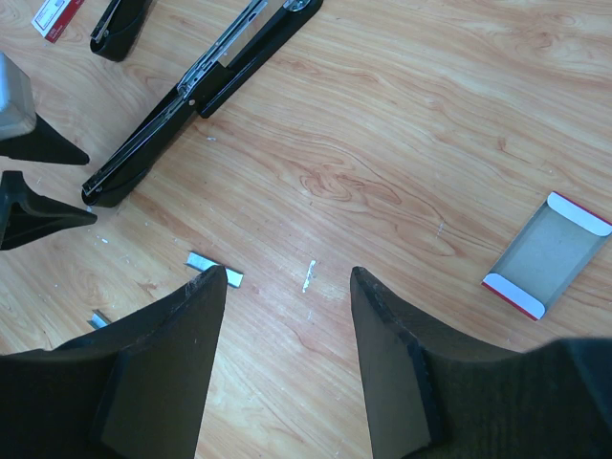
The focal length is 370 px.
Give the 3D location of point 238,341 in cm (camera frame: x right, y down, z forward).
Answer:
(-5.3, 9.4, 30.4)

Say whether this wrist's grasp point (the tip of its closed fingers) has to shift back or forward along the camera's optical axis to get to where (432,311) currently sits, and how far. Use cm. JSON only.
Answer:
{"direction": "forward", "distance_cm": 10.6}

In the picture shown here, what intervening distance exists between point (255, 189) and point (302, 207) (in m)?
0.047

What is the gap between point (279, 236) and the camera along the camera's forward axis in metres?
0.303

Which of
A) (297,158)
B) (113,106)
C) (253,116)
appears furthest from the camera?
(113,106)

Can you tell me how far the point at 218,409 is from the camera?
0.302 m

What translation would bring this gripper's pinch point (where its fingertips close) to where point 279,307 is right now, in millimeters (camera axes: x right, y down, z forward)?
(-12, 44, 146)

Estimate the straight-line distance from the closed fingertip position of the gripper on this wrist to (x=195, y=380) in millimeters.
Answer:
54

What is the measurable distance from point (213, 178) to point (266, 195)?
5.6 centimetres

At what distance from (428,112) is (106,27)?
1.081 feet

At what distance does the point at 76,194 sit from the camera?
395mm

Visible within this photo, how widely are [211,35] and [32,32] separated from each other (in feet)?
0.906

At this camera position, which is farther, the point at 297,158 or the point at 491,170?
the point at 297,158

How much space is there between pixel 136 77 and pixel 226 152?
0.148 m

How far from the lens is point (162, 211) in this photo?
35.0cm

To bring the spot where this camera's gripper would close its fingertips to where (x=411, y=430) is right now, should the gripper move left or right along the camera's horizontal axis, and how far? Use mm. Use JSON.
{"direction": "right", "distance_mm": 27}

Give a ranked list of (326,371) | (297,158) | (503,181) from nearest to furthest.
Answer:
(503,181) → (326,371) → (297,158)

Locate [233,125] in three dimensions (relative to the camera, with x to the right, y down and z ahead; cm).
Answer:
(-6.2, -9.1, 33.4)

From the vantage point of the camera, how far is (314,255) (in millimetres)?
290

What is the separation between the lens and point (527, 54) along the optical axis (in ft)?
0.834

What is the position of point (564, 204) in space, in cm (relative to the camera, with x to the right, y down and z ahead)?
(16.0, -1.4, 22.5)

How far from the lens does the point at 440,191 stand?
26.3cm

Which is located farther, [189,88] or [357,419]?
[189,88]

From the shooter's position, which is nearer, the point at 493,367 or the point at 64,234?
the point at 493,367

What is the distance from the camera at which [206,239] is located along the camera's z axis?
328mm

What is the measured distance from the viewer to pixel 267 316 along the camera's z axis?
0.298 metres
